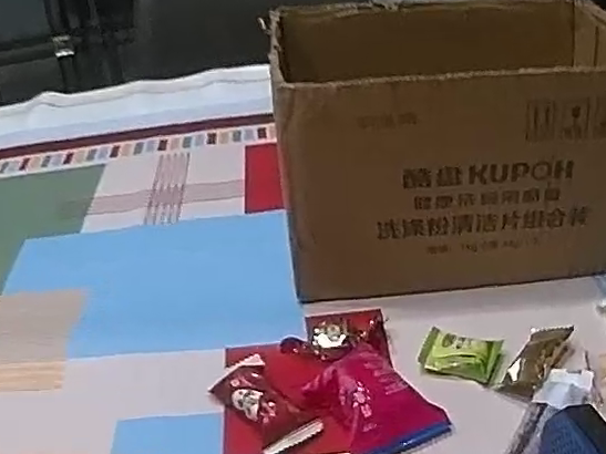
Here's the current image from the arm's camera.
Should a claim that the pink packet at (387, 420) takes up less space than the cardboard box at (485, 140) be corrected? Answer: No
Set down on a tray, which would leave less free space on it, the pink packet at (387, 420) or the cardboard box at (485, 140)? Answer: The cardboard box
